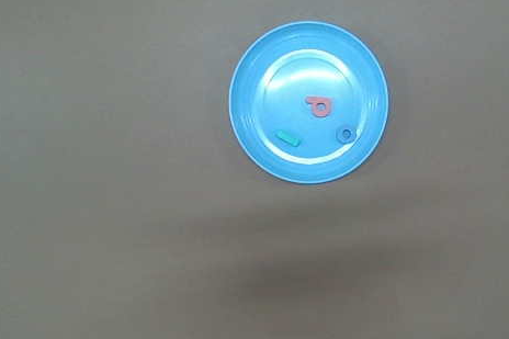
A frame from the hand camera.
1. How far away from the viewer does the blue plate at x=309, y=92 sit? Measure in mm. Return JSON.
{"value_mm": 541}
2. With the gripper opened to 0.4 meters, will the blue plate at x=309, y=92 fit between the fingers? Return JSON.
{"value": true}
